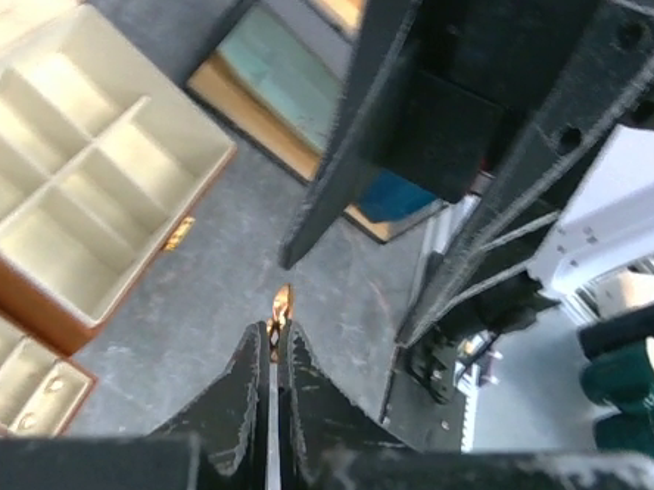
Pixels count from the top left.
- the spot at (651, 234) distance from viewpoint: 53.0 cm
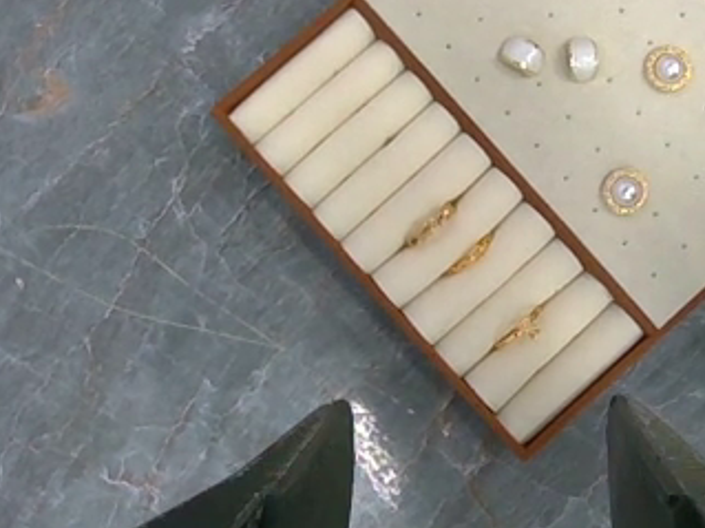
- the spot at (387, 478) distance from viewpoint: 30.8 cm
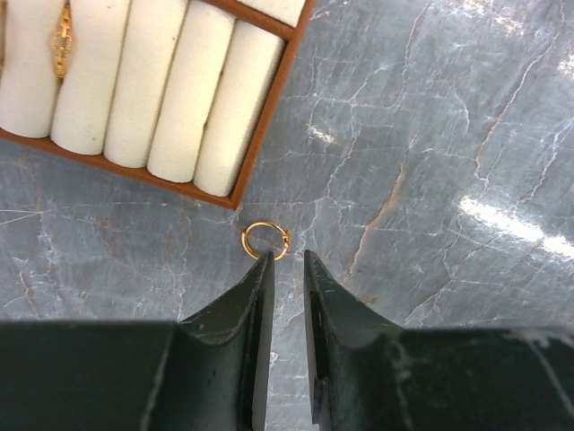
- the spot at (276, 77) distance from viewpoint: 10.9 cm
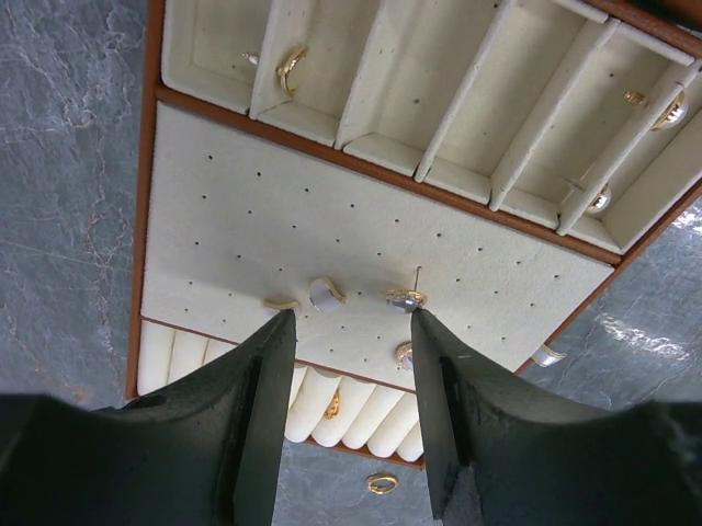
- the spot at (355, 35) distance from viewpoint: 11.7 cm
